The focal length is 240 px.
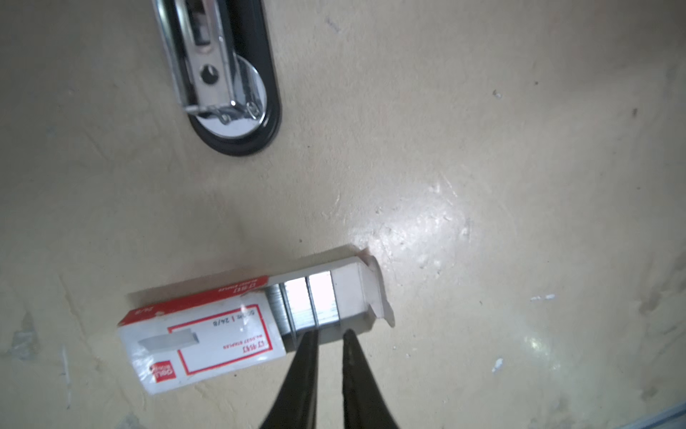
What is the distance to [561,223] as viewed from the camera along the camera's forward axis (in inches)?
5.21

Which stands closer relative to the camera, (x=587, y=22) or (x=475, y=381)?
(x=587, y=22)

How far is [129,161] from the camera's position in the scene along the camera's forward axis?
4.08 inches

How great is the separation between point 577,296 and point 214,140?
218mm

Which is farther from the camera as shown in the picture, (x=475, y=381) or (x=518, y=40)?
(x=475, y=381)

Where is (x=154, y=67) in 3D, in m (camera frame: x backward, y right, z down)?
(-0.096, -0.069, -0.052)

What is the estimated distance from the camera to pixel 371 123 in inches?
4.29

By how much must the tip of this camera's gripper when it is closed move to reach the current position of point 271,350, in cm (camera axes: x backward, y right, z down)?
(-2.7, -2.8, 1.7)

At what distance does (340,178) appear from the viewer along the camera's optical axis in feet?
0.374

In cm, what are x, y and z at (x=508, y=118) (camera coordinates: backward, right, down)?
(-11.5, 8.6, -4.0)

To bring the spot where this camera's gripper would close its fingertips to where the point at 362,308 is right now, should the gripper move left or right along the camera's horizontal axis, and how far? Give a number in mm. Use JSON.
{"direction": "right", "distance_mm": 19}

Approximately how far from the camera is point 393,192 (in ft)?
0.388

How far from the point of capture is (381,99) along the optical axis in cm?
10.7

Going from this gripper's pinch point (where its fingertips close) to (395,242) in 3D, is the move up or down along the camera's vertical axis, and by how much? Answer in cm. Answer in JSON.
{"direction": "up", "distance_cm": 3.4}

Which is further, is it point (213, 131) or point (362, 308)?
point (362, 308)

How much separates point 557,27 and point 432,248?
0.108 m

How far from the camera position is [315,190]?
0.114 m

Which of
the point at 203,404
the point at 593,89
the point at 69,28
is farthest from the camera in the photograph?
the point at 203,404

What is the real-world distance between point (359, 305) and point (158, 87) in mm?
133

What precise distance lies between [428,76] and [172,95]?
4.32 inches

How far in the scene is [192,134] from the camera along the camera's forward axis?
0.339ft

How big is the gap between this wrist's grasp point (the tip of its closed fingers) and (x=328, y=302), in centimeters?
3.4

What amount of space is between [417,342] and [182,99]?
15.9 cm

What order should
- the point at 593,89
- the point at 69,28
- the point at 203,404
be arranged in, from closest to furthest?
the point at 69,28, the point at 593,89, the point at 203,404

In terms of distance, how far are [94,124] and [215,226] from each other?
6.1 centimetres

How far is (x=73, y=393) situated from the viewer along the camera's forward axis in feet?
0.427

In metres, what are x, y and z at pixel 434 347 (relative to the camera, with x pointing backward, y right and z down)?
(-0.146, 0.064, 0.080)
